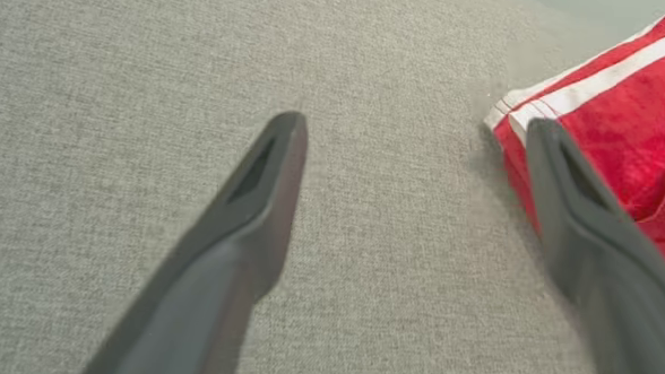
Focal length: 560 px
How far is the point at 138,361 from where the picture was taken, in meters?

Depth: 0.069 meters.

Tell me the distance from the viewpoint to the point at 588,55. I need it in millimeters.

Close to 422 millimeters.

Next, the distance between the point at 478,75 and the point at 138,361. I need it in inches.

Best guess: 11.6 inches.

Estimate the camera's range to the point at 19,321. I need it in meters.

It's roughly 0.164 meters from the lens.

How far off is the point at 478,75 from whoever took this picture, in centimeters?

I'd say 32.7 centimeters.

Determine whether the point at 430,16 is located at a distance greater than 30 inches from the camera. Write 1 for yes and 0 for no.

0

